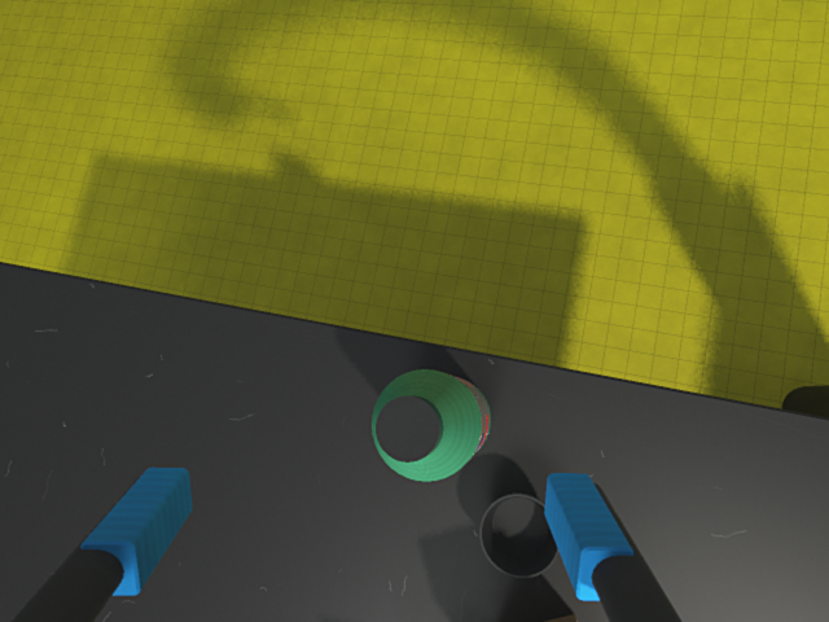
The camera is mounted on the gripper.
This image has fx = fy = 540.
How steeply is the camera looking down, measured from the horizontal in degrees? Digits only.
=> 75
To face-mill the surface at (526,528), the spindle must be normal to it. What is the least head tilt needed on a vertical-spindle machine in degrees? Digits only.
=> 0
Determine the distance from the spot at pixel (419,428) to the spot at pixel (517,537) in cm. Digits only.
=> 17
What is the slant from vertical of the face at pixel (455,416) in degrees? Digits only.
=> 29
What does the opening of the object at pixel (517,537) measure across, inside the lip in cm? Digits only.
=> 5
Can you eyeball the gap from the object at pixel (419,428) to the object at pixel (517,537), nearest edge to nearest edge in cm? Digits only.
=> 3
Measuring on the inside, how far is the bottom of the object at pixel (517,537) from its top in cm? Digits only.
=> 3
